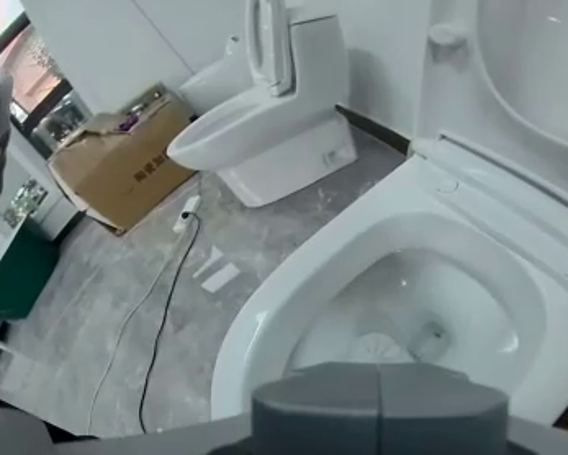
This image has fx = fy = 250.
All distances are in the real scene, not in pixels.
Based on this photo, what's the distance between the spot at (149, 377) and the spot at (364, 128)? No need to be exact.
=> 1.52 m
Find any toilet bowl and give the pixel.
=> (246, 359)
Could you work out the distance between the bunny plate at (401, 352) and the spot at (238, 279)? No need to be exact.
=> not in this picture
